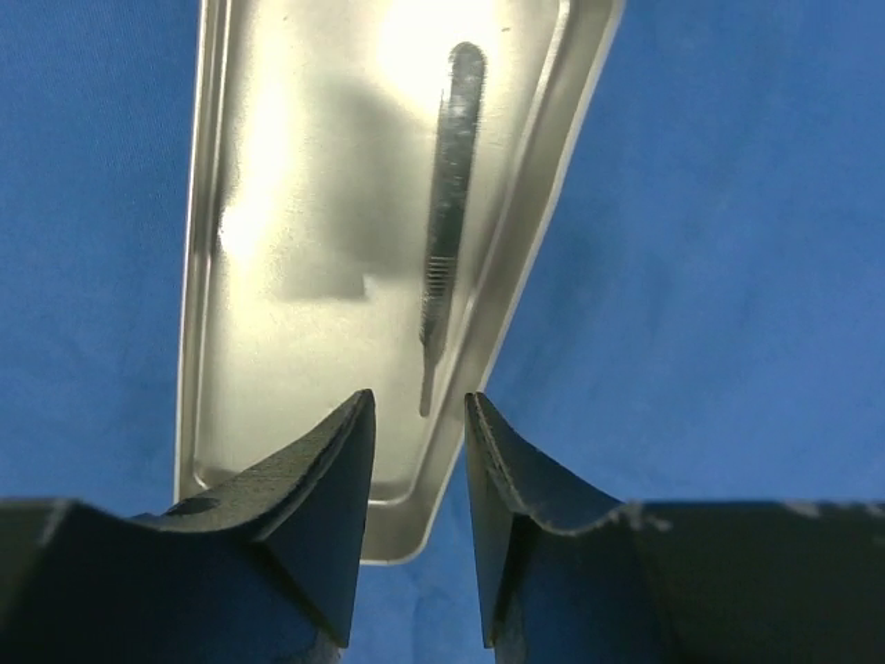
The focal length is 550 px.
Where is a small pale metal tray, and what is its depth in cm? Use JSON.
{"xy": [318, 121], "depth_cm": 14.7}
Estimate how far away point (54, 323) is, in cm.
16.4
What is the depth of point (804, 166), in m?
0.176
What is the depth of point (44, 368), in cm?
17.1
